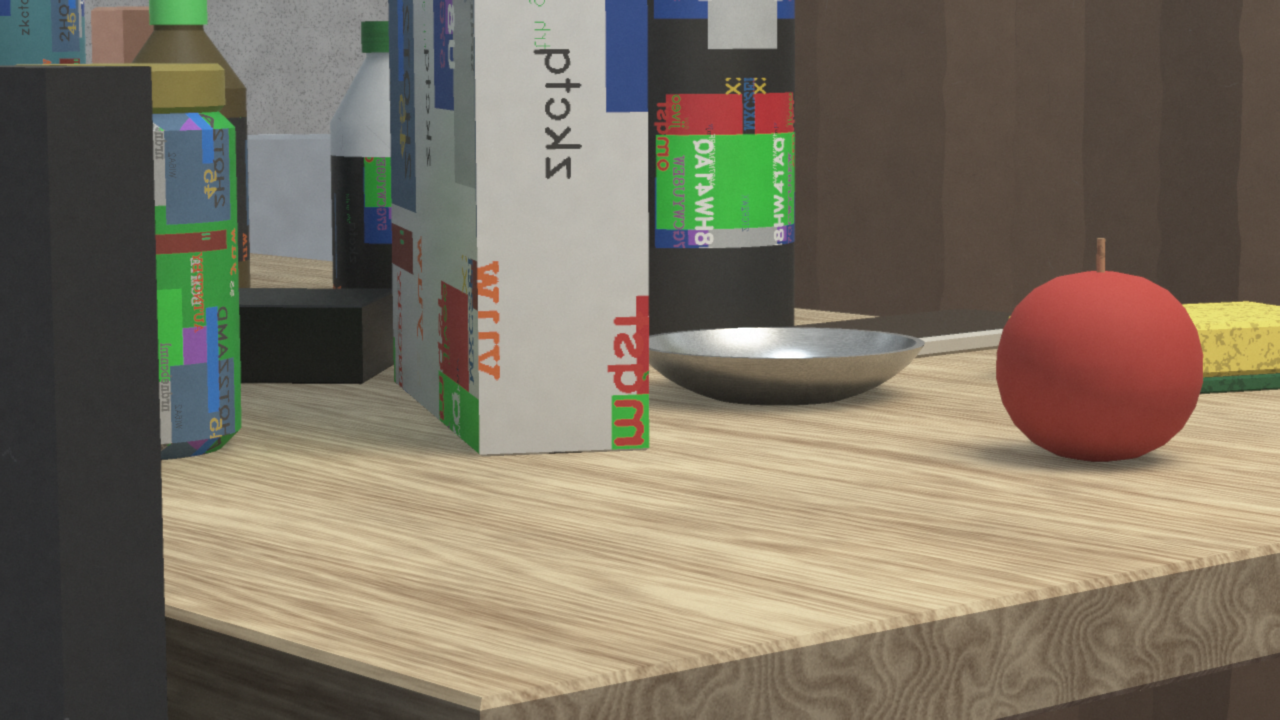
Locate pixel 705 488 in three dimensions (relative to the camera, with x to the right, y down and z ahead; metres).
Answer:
(0.019, 0.037, 0.797)

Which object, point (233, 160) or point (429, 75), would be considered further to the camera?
point (429, 75)

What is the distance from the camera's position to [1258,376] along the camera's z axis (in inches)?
39.78

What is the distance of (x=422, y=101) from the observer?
95.4cm

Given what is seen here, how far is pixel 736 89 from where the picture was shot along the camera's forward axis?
1.182 m

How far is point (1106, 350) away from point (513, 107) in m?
0.195

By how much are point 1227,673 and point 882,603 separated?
1993 millimetres

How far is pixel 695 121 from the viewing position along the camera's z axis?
118.0 centimetres

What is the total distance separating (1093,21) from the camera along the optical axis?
2614 millimetres

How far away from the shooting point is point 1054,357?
0.818 metres

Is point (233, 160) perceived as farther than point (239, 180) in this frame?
No

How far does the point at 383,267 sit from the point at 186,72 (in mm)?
299

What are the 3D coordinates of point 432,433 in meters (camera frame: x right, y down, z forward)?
(-0.068, 0.024, 0.913)

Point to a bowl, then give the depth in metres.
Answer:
[781,373], 0.952 metres

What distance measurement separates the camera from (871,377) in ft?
3.175

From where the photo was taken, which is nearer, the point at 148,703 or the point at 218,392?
the point at 148,703

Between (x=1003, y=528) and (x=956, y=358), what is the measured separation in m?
0.395

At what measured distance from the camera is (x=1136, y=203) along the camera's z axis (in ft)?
8.500
